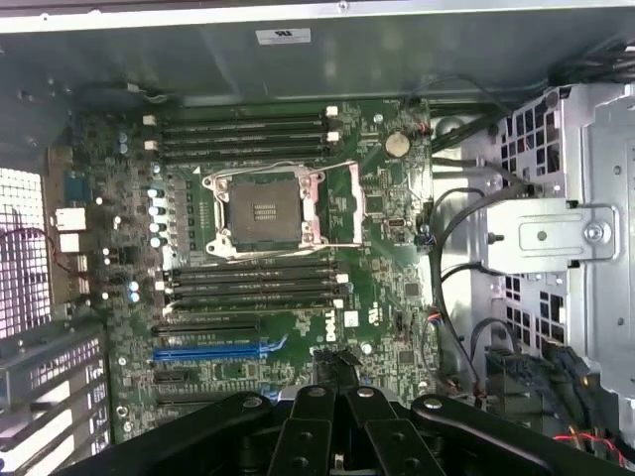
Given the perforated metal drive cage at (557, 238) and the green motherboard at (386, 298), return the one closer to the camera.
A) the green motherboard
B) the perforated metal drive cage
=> B
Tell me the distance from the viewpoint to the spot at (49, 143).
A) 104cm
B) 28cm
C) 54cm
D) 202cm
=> B
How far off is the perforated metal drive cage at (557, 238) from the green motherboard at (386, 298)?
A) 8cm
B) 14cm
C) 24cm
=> B
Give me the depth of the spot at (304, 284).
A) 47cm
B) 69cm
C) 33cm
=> C
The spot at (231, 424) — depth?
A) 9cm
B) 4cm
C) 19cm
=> A
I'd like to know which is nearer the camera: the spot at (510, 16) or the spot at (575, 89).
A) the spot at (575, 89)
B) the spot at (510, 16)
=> B
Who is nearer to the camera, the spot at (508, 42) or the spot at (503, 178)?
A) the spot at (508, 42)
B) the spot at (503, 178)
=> A
